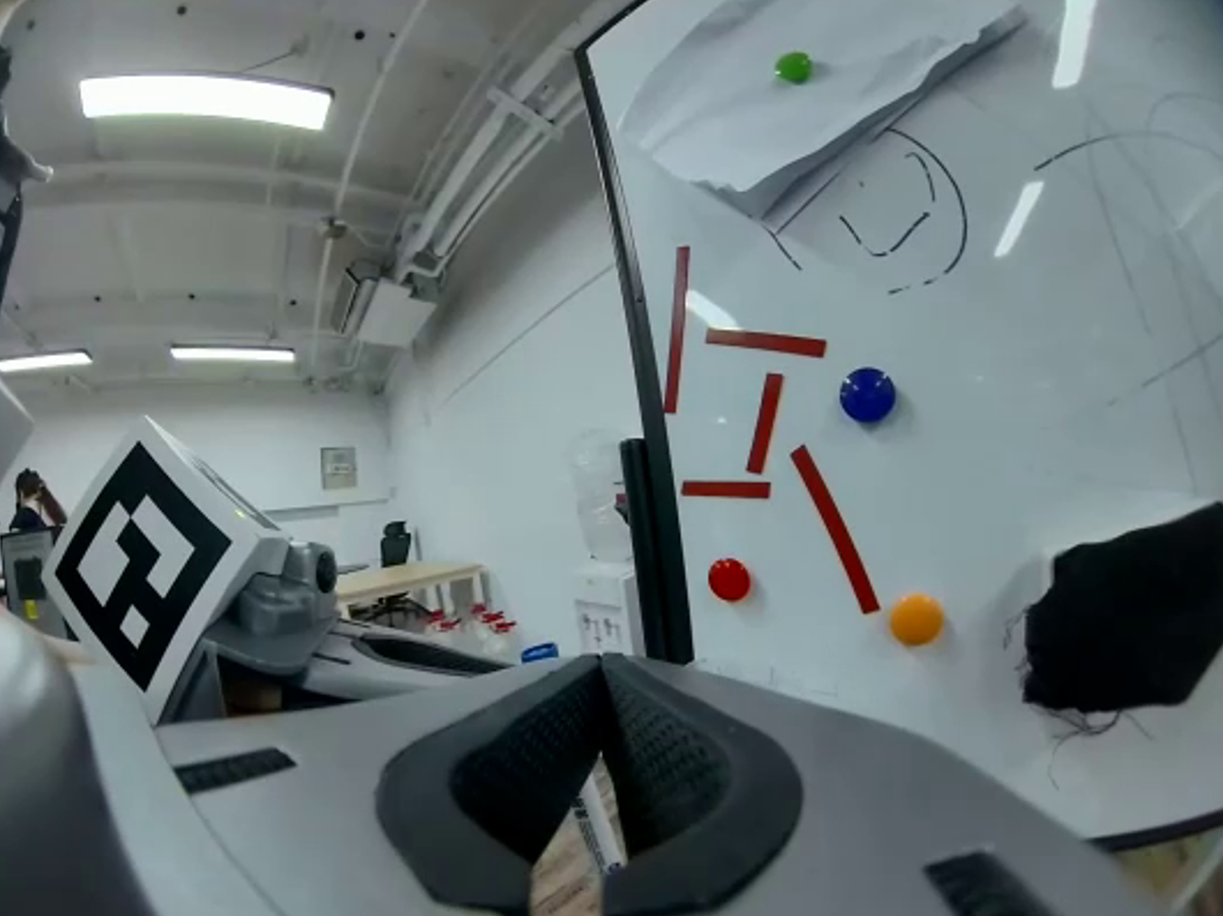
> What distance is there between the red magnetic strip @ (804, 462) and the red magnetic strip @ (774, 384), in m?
About 0.052m
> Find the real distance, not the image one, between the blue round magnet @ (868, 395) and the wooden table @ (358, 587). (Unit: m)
About 2.931m
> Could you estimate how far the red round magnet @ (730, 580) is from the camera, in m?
About 0.219m
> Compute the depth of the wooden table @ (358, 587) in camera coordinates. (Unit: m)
About 2.212m
